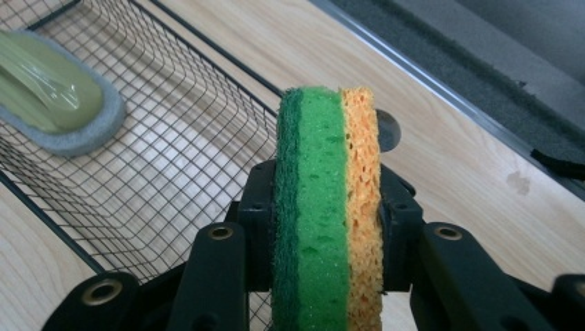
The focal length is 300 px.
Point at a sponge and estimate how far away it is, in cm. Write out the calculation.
Position in the image: (72, 134)
Edge pixels: (23, 132), (76, 59)
Apparent size = √((76 - 23)² + (132 - 59)²) = 90 px
Real size ≈ 7.5 cm
Depth = focal length · real size / apparent size = 300 · 7.5 / 90 = 25.0 cm
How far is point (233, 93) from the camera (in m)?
0.300
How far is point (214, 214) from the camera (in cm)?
25.9
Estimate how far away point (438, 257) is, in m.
0.065
